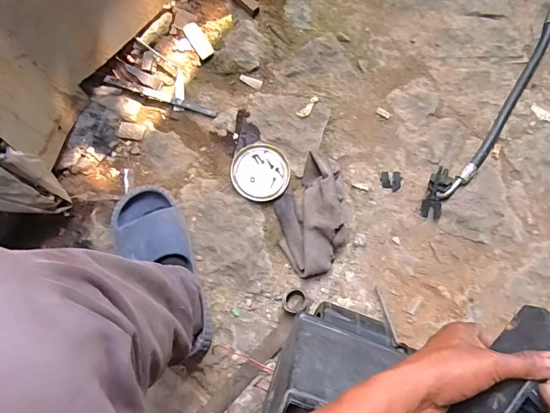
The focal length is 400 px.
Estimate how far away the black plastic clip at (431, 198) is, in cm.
73.9
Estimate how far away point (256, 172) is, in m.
0.72
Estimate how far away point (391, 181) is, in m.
0.75
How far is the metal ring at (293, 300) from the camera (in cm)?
68.8
